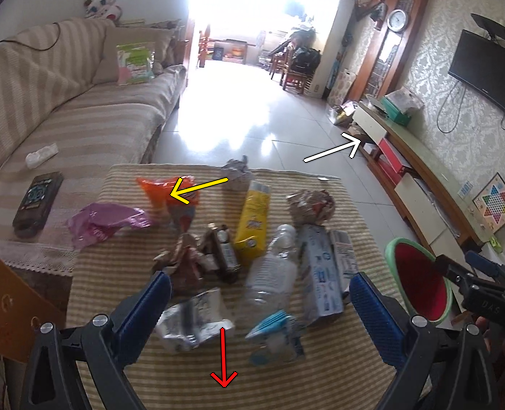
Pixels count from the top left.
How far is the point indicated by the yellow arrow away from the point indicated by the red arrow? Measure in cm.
about 26.8 cm
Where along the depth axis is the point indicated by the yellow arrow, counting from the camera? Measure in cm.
about 31.5 cm
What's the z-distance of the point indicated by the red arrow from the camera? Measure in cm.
about 19.1 cm
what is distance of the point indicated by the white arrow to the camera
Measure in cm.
about 176.4 cm
